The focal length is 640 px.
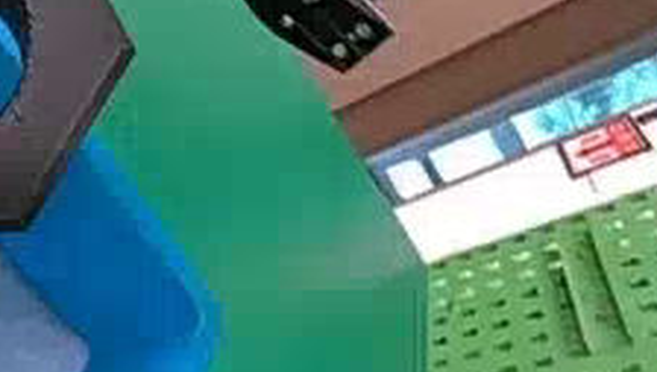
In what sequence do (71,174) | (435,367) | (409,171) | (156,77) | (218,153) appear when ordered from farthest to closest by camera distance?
(409,171), (435,367), (218,153), (156,77), (71,174)

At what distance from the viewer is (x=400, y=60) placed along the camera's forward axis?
2.551m

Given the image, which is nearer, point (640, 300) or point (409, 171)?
point (640, 300)

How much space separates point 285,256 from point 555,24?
2019mm

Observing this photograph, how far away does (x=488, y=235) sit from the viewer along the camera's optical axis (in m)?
1.421

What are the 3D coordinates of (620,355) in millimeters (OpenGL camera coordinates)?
(370, -218, -866)

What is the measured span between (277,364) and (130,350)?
25.5 centimetres

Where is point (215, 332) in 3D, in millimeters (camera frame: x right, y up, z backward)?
(-70, -90, -385)

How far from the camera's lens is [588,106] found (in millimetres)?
3172

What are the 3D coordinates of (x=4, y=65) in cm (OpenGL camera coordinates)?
(-16.7, 6.2, -30.8)

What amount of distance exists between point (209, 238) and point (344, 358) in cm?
25.8

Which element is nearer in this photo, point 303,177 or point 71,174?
point 71,174

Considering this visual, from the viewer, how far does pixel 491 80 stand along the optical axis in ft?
8.364

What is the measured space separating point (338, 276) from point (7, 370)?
0.531m

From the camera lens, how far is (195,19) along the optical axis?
2.476 ft

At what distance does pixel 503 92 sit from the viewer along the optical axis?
8.385ft

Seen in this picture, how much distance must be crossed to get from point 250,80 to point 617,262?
0.615 meters

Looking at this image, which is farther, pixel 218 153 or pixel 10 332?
pixel 218 153

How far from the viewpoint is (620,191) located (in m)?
1.332

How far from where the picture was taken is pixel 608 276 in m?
0.972

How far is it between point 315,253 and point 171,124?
27.1cm

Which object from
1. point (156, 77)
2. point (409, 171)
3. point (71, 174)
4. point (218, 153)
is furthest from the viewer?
point (409, 171)

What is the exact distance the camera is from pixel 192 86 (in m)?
0.678
